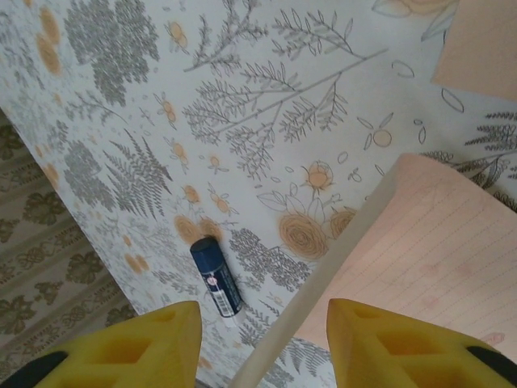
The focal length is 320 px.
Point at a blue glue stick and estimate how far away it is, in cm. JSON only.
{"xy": [205, 250], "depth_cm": 29.3}
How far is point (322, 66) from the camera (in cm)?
16.0
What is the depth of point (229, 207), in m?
0.267
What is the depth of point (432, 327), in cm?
7.1
